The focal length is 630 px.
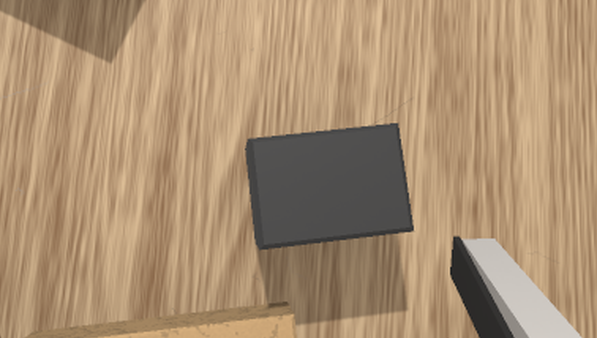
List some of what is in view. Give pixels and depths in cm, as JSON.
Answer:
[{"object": "block", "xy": [327, 185], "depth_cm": 14.0}]

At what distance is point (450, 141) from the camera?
6.79 inches

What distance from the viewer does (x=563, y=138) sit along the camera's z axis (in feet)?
0.577

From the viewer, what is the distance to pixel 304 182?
139 millimetres

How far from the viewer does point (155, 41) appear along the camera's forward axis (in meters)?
0.165

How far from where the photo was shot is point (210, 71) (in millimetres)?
167

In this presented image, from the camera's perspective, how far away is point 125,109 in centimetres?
16.4
